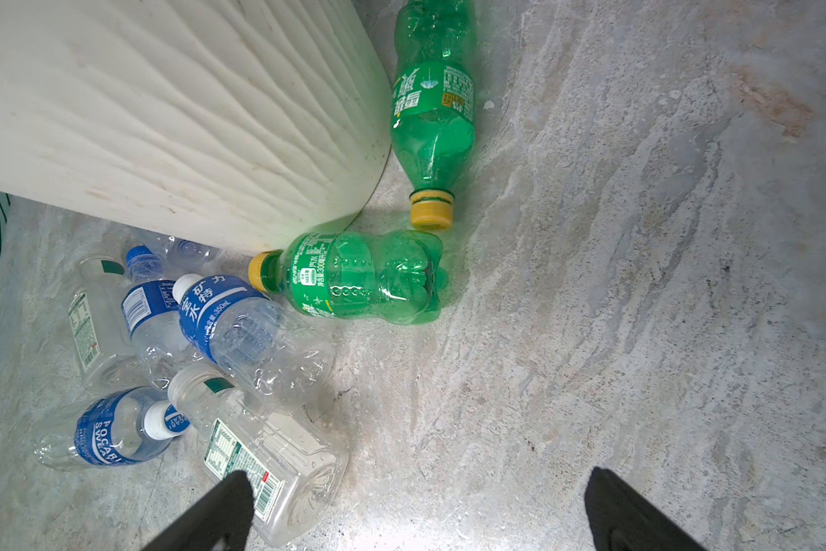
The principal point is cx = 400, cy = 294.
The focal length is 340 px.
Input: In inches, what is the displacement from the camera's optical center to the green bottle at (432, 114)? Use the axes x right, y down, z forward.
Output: [0.4, -4.4, 8.7]
